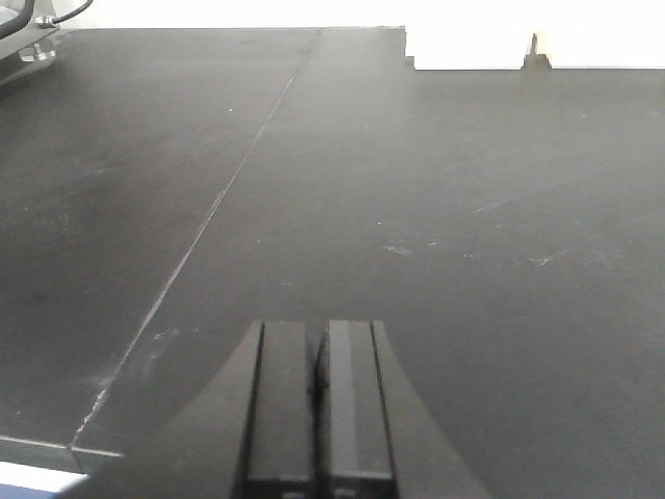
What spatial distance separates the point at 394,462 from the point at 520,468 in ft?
0.598

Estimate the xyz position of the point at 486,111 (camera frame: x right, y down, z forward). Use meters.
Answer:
(0.169, -0.117, 0.524)

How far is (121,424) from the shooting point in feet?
0.826

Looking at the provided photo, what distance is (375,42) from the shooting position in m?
0.756

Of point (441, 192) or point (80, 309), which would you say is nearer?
point (80, 309)

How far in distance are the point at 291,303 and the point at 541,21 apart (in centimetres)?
48.9

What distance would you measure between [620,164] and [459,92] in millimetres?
199

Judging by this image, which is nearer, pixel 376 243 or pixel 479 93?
pixel 376 243

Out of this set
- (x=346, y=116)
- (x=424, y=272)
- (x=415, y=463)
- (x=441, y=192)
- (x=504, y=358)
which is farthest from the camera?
(x=346, y=116)

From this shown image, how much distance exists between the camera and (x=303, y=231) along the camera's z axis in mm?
379

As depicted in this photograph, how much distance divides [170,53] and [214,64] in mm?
107

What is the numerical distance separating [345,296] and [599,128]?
1.062 feet

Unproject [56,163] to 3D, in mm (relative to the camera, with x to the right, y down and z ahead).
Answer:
(-253, -60, 495)

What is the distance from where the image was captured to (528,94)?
0.555 meters

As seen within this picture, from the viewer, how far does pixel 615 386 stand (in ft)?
0.828

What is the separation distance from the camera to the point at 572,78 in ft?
1.897

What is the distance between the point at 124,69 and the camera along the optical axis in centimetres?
72.8

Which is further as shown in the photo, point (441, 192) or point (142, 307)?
point (441, 192)

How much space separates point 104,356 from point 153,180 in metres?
0.202

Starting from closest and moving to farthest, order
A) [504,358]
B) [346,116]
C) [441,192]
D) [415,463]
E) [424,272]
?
[415,463]
[504,358]
[424,272]
[441,192]
[346,116]

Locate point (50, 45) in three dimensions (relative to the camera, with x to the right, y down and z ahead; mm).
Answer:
(-417, -280, 798)

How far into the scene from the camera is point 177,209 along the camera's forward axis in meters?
0.415

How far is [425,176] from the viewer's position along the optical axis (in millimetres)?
430
